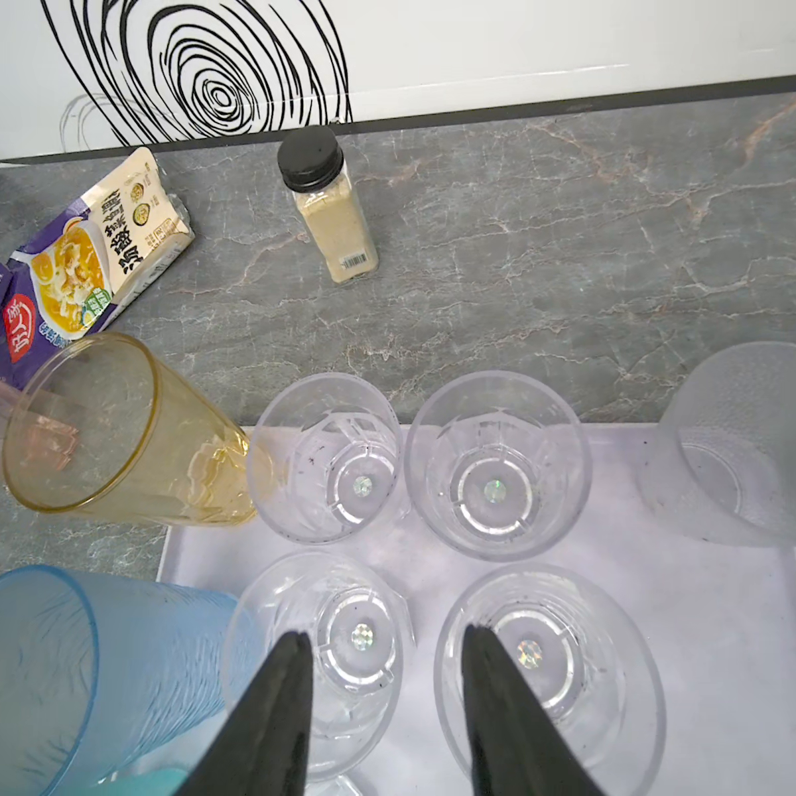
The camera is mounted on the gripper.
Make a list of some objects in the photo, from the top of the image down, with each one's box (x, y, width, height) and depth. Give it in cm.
- seasoning bottle: [277, 126, 101, 157], 28.5 cm
- clear plastic cup: [221, 551, 192, 230], 27.5 cm

